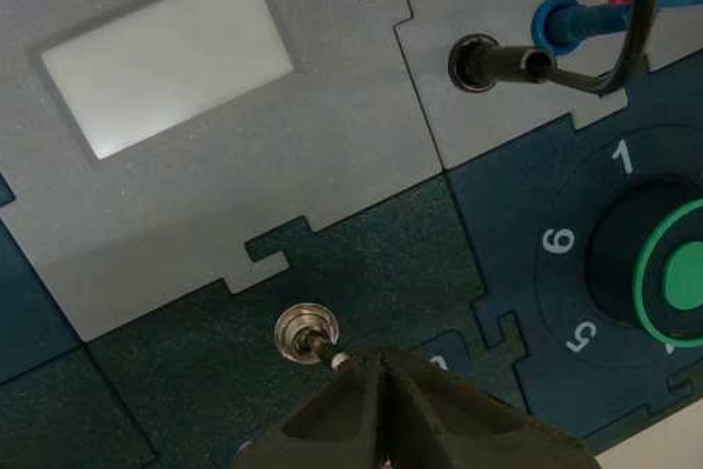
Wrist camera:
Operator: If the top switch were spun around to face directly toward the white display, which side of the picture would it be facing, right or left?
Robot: left
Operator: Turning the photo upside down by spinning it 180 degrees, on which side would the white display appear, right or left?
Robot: right
